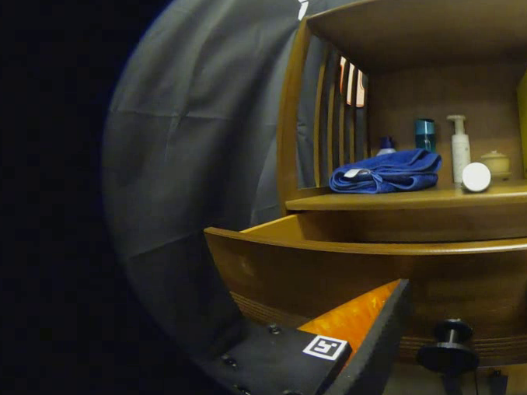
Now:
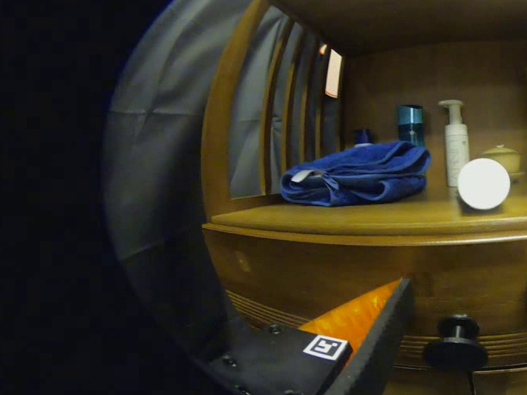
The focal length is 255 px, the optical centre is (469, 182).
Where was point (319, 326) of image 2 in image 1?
on the gripper
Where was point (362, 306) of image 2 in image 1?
on the gripper
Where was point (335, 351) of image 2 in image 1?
on the gripper
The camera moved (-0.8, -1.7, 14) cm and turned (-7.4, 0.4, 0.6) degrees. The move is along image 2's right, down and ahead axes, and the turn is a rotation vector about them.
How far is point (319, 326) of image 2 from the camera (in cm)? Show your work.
Match in image 1: it moves with the camera, so can't triangulate
Estimated depth: about 7.9 cm
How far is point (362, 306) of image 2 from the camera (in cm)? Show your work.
Match in image 1: it moves with the camera, so can't triangulate
Estimated depth: about 10.5 cm
